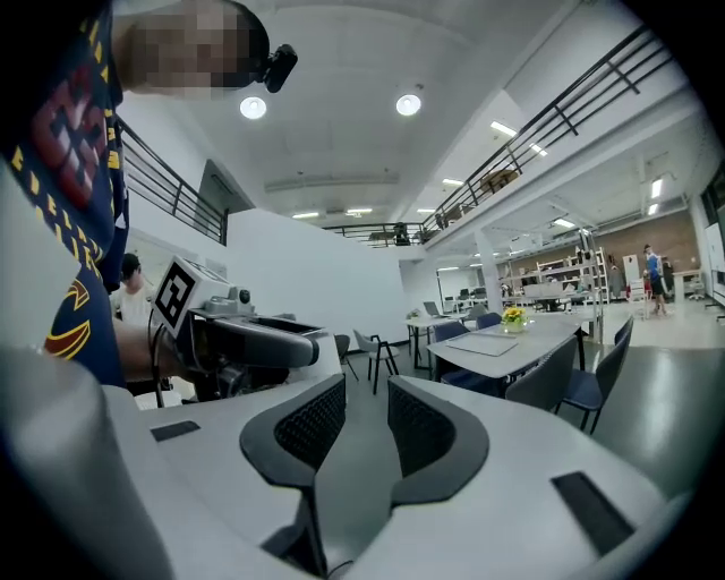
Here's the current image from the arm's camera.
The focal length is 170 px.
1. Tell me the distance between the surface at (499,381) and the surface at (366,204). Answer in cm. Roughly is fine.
889 cm
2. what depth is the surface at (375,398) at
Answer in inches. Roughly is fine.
82 in
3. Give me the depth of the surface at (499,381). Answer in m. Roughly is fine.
0.57 m
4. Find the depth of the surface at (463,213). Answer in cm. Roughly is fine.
406 cm
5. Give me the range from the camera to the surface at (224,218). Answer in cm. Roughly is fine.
345 cm
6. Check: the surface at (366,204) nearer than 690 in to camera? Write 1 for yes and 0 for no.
1
